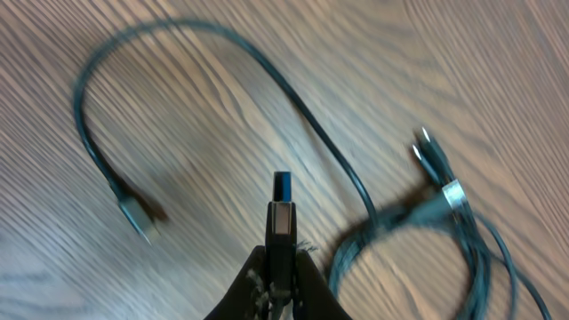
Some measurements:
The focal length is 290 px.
camera distance the surface at (486, 244) minus the surface at (240, 244) = 4 cm
the surface at (236, 160) → the surface at (412, 226) length = 14 cm
the surface at (324, 25) depth (from camera) = 19 cm
range to the surface at (232, 220) = 19 cm
the surface at (364, 294) distance from viewpoint = 22 cm
the surface at (412, 226) z distance from camera = 22 cm
estimated depth of the surface at (236, 160) = 19 cm
